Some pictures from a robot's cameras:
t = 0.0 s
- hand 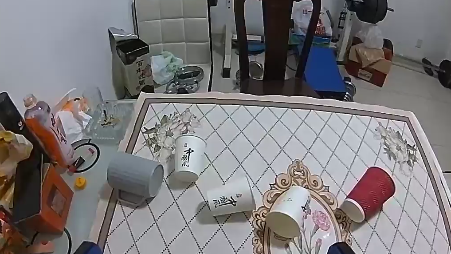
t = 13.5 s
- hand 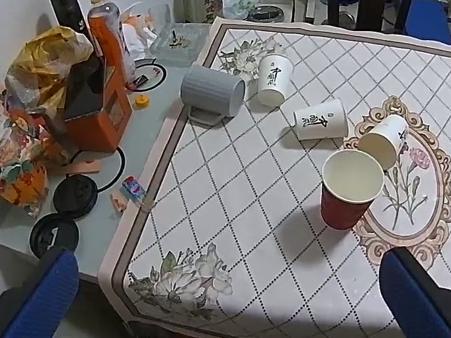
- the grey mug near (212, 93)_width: 0.12 m
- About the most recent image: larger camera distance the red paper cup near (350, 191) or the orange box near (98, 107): The orange box
